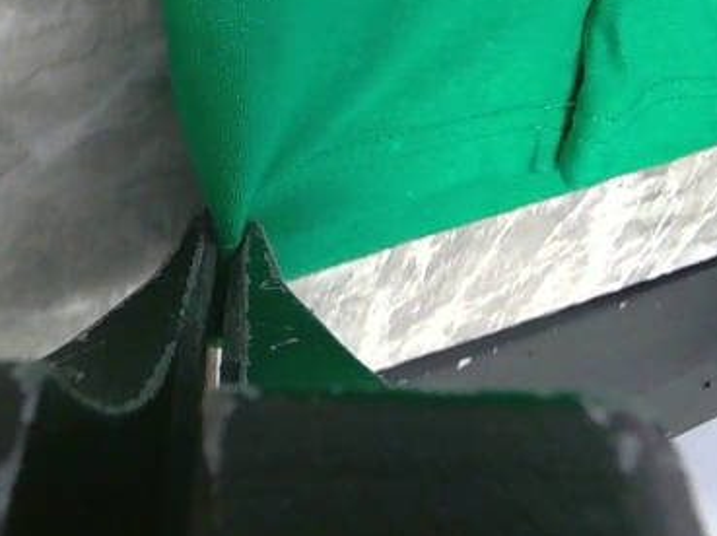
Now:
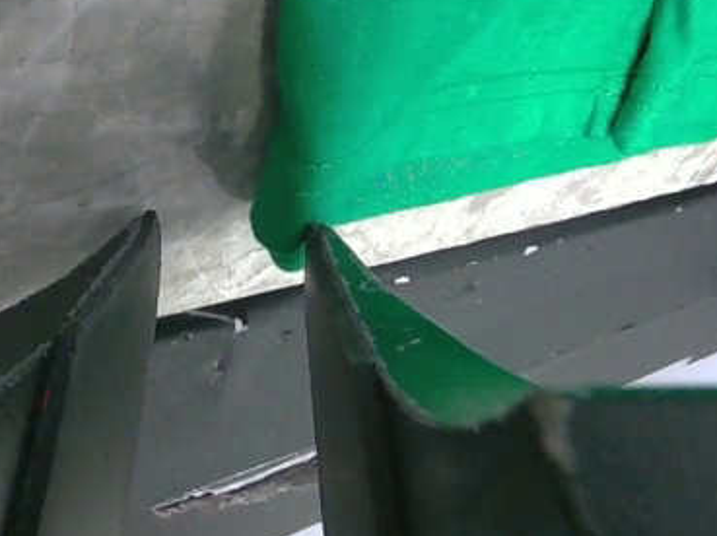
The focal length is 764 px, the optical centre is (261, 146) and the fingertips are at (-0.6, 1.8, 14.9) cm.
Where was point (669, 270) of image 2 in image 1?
[628, 359]
